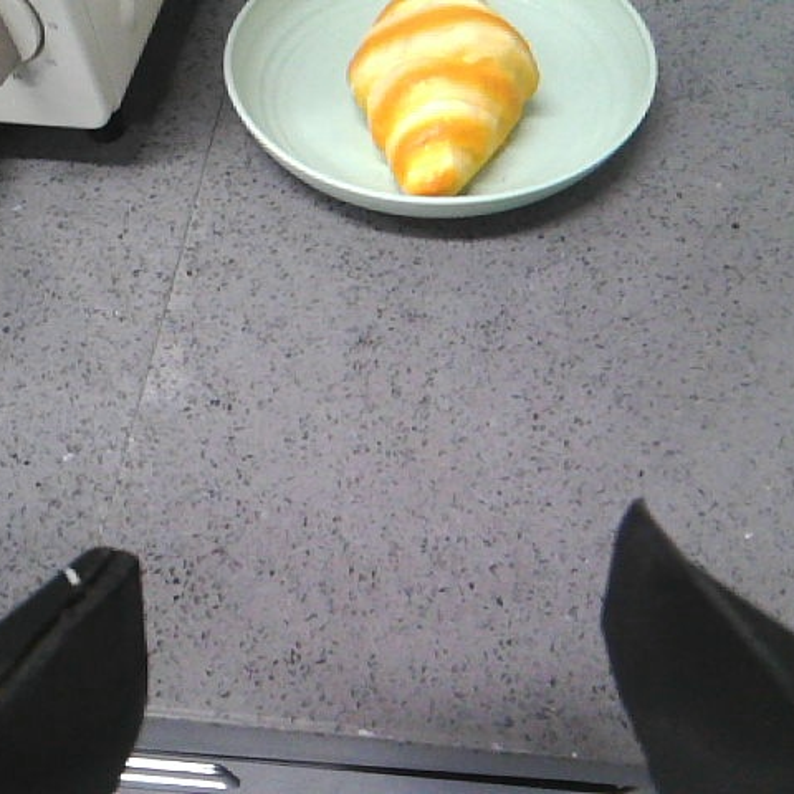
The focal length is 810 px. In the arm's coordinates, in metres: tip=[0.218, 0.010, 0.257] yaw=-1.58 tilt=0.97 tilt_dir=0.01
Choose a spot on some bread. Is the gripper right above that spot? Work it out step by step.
Bread: pixel (442, 73)
Spot straight below the gripper: (395, 781)
Error right in the picture ≈ 0.031 m
Error up in the picture ≈ 0.257 m
Picture right, in the arm's axes = (cos(yaw), sin(yaw)) = (cos(-1.58), sin(-1.58)) = (-0.009, -1.000)
Picture up, in the arm's axes = (-sin(yaw), cos(yaw)) = (1.000, -0.009)
Move = error right · picture right + error up · picture up = 0.031 · (-0.009, -1.000) + 0.257 · (1.000, -0.009) = (0.257, -0.033) m
Target = tip + move = (0.218, 0.010) + (0.257, -0.033) = (0.475, -0.023) m
Distance to move = √(0.257² + (-0.033)²) = 0.259 m
Lined up (within 0.02 m)? 0.259 ≥ 0.02, so no
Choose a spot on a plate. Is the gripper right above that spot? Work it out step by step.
Plate: pixel (290, 48)
Spot straight below the gripper: (395, 781)
Error right in the picture ≈ -0.039 m
Error up in the picture ≈ 0.328 m
Picture right, in the arm's axes = (cos(yaw), sin(yaw)) = (cos(-1.58), sin(-1.58)) = (-0.009, -1.000)
Picture up, in the arm's axes = (-sin(yaw), cos(yaw)) = (1.000, -0.009)
Move = error right · picture right + error up · picture up = -0.039 · (-0.009, -1.000) + 0.328 · (1.000, -0.009) = (0.328, 0.036) m
Target = tip + move = (0.218, 0.010) + (0.328, 0.036) = (0.546, 0.046) m
Distance to move = √(0.328² + 0.036²) = 0.330 m
Lined up (within 0.02 m)? 0.330 ≥ 0.02, so no
